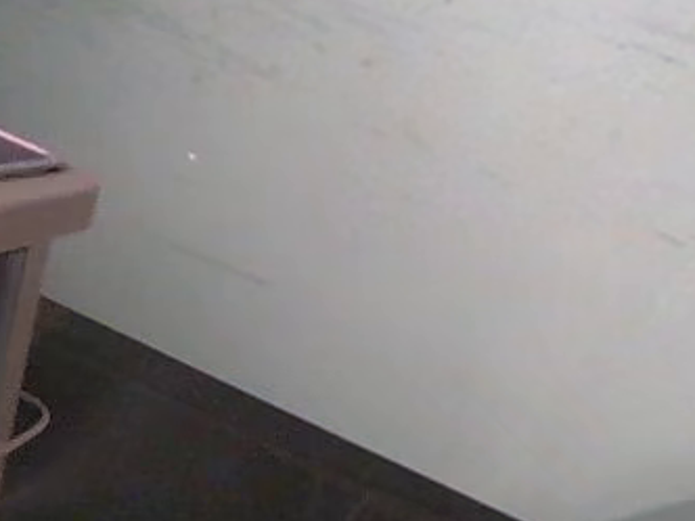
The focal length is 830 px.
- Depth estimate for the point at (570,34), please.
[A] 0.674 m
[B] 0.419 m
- A
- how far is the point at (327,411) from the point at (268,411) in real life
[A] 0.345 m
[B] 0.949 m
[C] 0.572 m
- A
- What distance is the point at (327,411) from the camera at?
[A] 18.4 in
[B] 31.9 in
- B
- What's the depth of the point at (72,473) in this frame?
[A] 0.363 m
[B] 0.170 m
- A
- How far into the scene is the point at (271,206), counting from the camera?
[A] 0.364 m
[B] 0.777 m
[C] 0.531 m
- B
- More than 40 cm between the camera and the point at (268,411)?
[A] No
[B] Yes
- B
